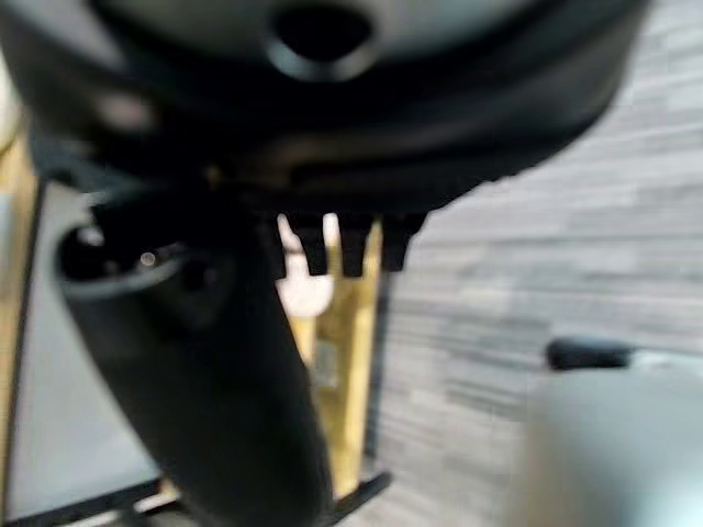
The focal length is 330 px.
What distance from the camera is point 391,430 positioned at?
0.76 metres

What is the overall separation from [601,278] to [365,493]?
576 mm

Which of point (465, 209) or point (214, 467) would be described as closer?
point (214, 467)

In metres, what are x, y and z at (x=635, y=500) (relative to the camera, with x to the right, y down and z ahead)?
(0.078, 0.062, 0.089)

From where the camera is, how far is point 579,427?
107 millimetres

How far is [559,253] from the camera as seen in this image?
589 millimetres

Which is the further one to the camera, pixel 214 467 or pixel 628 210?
pixel 628 210

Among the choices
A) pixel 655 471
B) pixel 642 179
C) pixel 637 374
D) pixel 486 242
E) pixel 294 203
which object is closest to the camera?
pixel 294 203

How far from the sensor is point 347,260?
132 millimetres

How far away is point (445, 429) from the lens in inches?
26.91

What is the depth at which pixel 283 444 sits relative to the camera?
0.285ft

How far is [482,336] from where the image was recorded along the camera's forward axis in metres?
0.66

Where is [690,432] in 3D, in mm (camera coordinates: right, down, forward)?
(102, 47, 96)

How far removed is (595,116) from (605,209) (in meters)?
0.65

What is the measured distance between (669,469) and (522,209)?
2.042ft

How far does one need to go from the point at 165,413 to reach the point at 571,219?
0.68 metres

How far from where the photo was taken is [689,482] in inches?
3.40

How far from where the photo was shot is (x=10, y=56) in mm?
40

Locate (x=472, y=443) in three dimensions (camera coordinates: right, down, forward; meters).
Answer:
(0.241, 0.330, 0.647)

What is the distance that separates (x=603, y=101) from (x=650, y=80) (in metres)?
0.73

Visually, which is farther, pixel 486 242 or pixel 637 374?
pixel 486 242

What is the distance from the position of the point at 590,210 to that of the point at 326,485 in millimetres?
647

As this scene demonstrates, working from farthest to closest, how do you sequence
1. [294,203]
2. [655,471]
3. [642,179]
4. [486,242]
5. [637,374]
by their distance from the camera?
[486,242], [642,179], [637,374], [655,471], [294,203]
